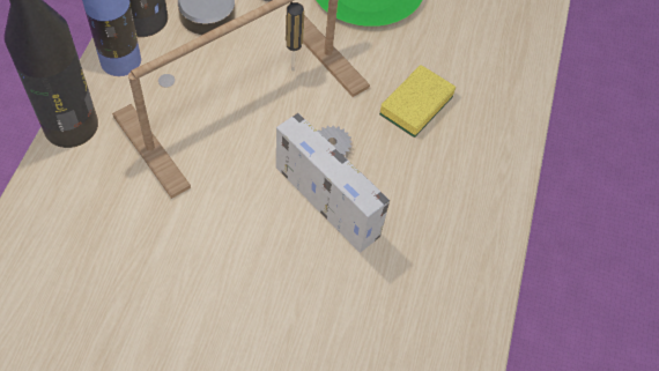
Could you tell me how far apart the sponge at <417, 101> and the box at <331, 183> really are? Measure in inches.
9

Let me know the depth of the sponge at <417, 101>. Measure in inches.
43

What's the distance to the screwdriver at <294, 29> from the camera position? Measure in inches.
40

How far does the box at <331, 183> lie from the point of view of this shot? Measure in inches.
37

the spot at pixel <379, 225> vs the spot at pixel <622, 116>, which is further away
spot at pixel <622, 116>

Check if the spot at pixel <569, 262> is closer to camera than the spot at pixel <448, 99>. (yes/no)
No

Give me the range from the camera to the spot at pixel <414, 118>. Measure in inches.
42

